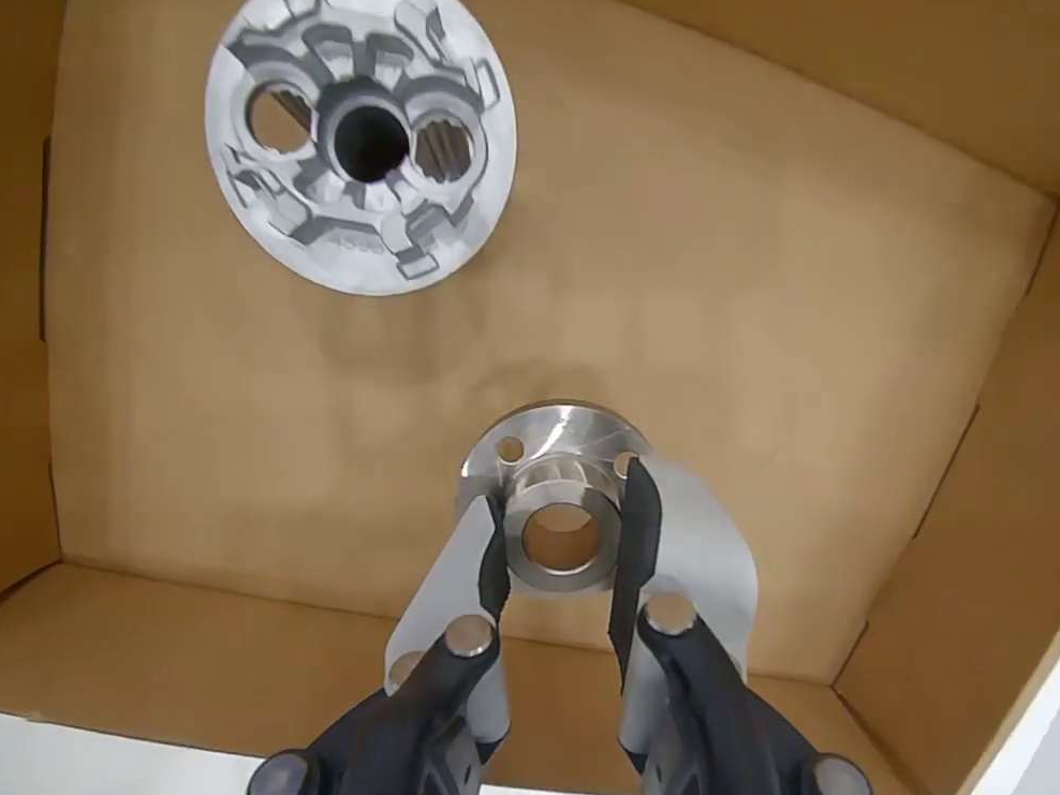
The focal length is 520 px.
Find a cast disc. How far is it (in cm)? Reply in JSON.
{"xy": [363, 227], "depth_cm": 10.6}
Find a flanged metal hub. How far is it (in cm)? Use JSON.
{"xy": [554, 440], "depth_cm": 13.3}
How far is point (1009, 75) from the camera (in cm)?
11.8
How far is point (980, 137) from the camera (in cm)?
15.1
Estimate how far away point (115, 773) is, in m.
0.21
